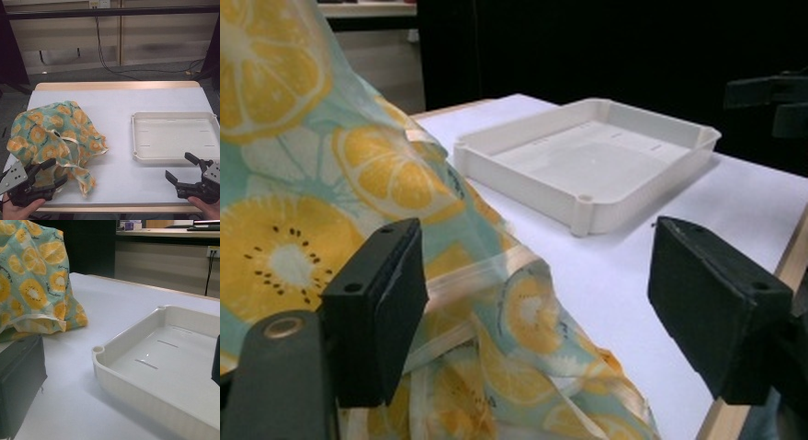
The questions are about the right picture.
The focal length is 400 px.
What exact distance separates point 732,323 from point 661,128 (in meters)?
0.569

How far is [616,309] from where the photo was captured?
292mm

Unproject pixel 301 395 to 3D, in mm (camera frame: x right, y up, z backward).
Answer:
(-26, -21, -47)

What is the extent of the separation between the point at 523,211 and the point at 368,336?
1.102ft

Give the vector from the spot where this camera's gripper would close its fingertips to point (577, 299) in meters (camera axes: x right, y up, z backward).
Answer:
(0.041, -0.052, -0.184)

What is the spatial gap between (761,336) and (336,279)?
73 mm

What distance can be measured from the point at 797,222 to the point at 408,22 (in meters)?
1.317

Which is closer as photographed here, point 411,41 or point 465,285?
point 465,285

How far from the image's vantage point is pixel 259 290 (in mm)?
112

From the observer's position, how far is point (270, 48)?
11.7 cm

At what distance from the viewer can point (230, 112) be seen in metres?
0.113

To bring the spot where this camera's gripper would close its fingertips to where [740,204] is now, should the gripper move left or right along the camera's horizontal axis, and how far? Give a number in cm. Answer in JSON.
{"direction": "right", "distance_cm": 24.5}

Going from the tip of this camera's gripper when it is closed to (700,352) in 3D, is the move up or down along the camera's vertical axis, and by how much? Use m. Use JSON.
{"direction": "down", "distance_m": 0.019}

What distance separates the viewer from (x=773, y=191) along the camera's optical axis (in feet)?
1.597

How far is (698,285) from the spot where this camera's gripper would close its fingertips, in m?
0.046

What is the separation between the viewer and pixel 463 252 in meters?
0.143

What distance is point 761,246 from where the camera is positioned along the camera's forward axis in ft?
1.249

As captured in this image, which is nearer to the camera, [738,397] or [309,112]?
[738,397]

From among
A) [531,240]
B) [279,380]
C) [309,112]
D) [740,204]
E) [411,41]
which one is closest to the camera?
[279,380]

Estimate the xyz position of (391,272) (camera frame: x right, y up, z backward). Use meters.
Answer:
(-0.023, -0.010, -0.074)

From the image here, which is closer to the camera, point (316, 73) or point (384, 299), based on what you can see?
point (384, 299)

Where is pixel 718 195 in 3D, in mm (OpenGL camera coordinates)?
(234, 28, -464)

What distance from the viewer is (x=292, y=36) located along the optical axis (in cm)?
12.0

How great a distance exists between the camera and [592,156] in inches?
20.88

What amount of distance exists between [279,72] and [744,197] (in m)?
0.485

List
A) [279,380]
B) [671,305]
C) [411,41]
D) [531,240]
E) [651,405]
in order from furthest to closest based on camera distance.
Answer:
[411,41] > [531,240] > [651,405] > [671,305] > [279,380]

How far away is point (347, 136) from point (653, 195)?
35.3cm
